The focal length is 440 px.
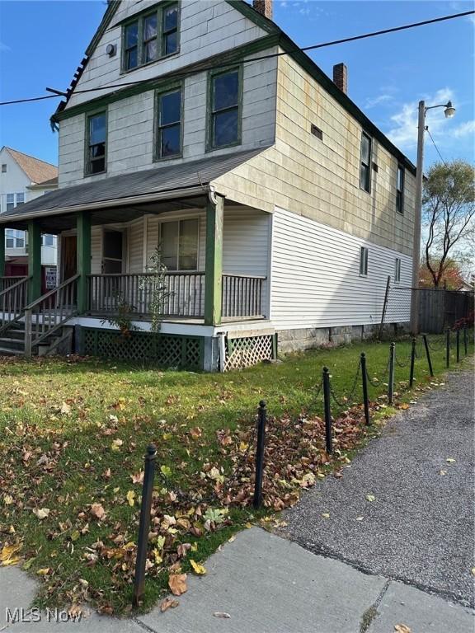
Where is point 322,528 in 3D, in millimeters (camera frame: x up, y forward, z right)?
(-1616, 3334, 643)

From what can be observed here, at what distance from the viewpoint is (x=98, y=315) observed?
10.5 m

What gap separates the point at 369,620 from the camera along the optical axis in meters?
2.41

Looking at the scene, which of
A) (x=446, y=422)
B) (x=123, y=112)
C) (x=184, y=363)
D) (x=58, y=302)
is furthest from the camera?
(x=123, y=112)

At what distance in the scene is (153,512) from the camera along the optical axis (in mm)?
3402

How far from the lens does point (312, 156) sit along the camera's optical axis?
11875 mm

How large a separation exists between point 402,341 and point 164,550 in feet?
45.0

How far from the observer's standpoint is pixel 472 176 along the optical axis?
28031 millimetres

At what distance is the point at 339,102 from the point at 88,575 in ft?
44.8

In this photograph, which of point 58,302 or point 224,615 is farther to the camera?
point 58,302

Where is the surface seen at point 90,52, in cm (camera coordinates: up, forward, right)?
(852, 1412, -474)

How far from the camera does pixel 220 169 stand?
924 centimetres

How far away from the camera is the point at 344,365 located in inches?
371

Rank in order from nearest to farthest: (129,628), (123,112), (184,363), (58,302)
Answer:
(129,628) → (184,363) → (58,302) → (123,112)

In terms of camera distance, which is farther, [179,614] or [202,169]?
[202,169]

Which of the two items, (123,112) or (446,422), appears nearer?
(446,422)

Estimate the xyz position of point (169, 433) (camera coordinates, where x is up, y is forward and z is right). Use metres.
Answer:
(-1.30, 4.88, -0.76)

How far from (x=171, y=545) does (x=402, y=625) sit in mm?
1522

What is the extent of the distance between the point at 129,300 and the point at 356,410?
20.0ft

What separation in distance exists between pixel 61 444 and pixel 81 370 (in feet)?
13.7

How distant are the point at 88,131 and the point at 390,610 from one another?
50.0ft

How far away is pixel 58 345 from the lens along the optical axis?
10.6 metres

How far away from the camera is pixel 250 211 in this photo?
10422 mm
